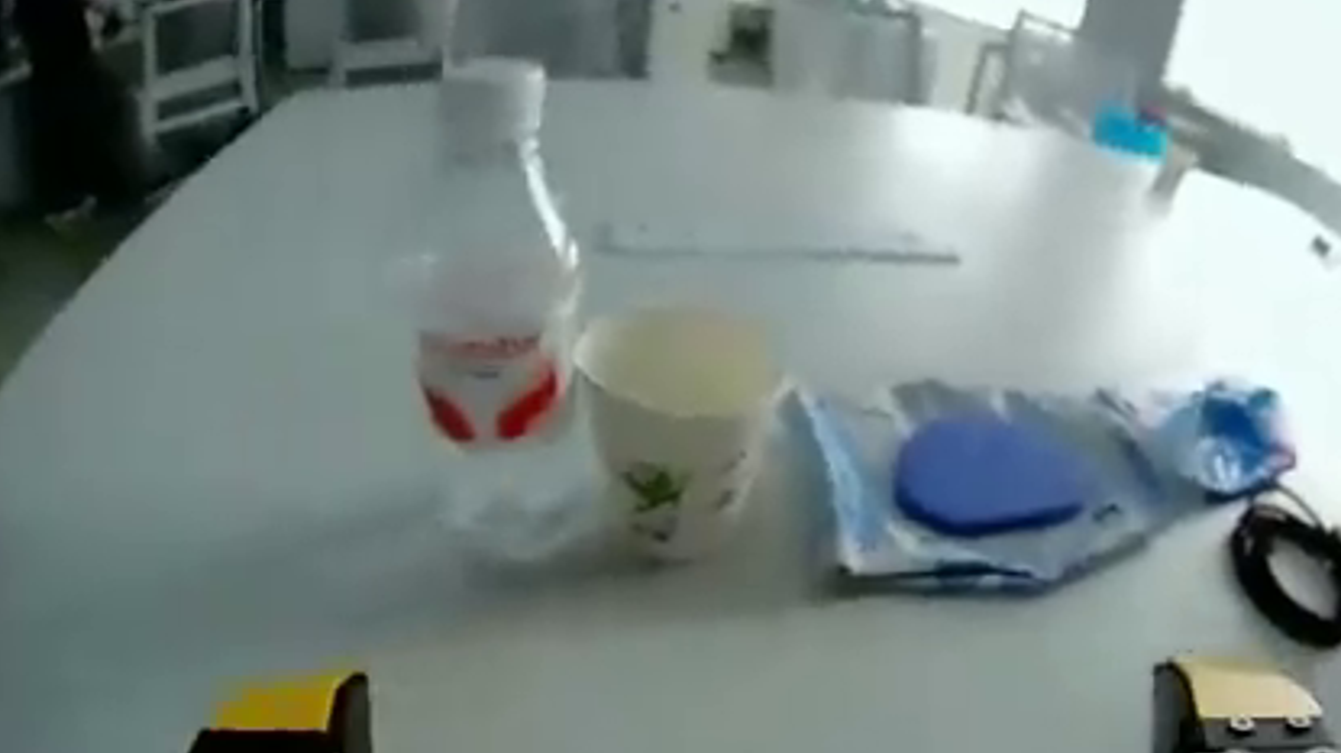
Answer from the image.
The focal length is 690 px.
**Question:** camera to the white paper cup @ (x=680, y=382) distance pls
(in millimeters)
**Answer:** 259 mm

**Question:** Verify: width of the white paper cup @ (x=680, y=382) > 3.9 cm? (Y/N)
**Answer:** Y

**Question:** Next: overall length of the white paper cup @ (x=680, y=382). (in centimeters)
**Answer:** 9.0 cm

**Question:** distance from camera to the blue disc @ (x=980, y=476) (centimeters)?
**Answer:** 31.3 cm

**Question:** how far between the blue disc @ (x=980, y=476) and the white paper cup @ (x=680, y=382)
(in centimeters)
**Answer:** 15.4 cm

